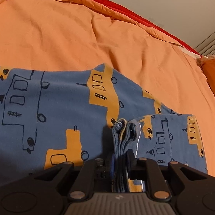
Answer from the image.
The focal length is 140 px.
Between the blue pants at (44, 108) and the orange bed cover at (79, 33), the one closer to the camera is the blue pants.
In this image, the depth of the spot at (49, 144) is roughly 5.0 inches.
The spot at (73, 110) has a depth from the camera of 6.2 inches.
The distance from the camera to the spot at (42, 55) comes out to 6.8 inches.
In camera coordinates, the spot at (72, 104) has a depth of 6.2 inches.
Looking through the camera, the spot at (147, 10) is about 50.3 inches away.
